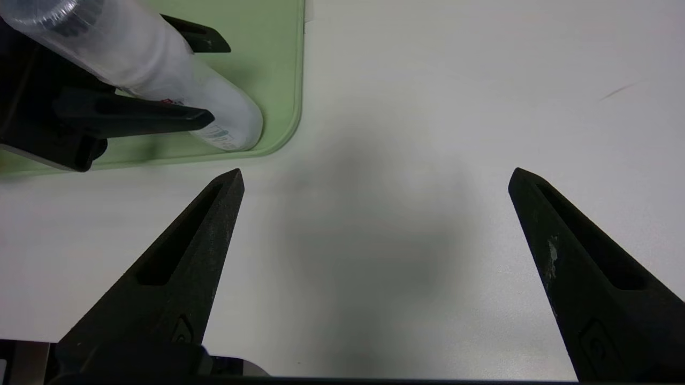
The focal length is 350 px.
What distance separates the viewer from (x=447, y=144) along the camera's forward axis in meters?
0.223

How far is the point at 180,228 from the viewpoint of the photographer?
0.088m

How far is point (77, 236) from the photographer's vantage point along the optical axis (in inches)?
11.67

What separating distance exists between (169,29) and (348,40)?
12.9cm

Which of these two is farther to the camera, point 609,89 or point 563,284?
point 609,89

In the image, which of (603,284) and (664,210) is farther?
(664,210)

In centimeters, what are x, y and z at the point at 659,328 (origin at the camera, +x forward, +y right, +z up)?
(6.2, 5.7, -2.4)

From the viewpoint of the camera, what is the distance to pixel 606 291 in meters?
0.070

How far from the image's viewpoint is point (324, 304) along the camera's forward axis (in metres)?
0.228

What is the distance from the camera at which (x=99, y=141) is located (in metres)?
0.208

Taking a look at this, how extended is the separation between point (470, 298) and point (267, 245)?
0.138 meters

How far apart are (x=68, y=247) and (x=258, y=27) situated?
248 millimetres

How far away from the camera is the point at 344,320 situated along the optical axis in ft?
0.732

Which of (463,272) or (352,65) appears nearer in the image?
(463,272)

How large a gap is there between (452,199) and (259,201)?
134 mm

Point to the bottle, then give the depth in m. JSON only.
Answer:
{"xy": [160, 69], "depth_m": 0.162}

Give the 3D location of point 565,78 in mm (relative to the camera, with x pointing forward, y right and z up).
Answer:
(210, 134, 71)

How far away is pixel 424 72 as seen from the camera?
0.771ft
